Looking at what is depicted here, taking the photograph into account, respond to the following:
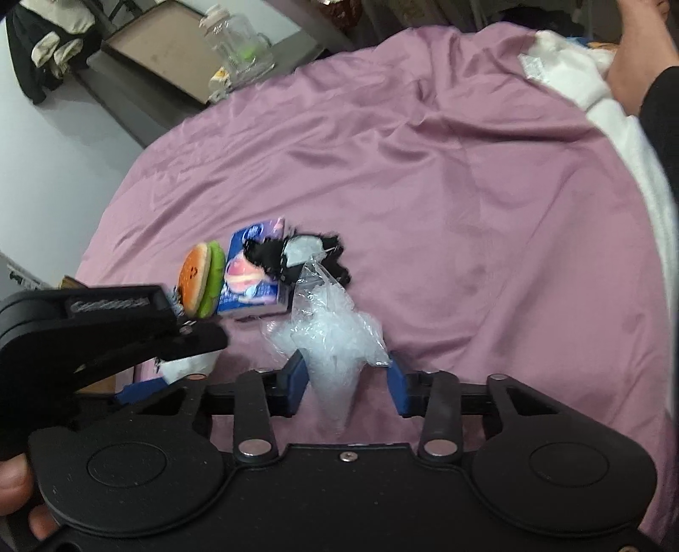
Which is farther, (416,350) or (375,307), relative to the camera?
(375,307)

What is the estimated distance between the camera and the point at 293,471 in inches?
2.00

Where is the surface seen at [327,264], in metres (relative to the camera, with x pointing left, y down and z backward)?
(0.014, -0.010, -0.197)

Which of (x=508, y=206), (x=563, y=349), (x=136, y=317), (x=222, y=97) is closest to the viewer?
(x=136, y=317)

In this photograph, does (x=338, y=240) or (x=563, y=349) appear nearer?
(x=563, y=349)

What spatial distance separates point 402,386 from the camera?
97 mm

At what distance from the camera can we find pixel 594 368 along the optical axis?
117mm

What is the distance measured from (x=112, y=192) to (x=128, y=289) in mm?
1704

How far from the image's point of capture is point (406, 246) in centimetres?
19.1

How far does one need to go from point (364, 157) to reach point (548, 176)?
0.15 m

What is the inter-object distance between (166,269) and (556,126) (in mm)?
375

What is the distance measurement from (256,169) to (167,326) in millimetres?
226

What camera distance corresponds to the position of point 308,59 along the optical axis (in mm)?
534

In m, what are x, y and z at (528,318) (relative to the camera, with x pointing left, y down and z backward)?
(-0.090, 0.019, -0.140)

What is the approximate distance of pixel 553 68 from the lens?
22.9 centimetres

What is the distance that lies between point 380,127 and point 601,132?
19.1 centimetres

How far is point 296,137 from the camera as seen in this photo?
29.0 centimetres

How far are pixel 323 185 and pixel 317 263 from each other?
92 mm

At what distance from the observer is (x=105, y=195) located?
122.9 centimetres

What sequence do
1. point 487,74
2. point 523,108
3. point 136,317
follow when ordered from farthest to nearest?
point 487,74 > point 523,108 > point 136,317

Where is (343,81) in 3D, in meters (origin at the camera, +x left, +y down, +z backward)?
(0.007, -0.237, -0.325)

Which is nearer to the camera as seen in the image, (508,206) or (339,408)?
(339,408)

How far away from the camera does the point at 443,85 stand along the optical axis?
9.45 inches
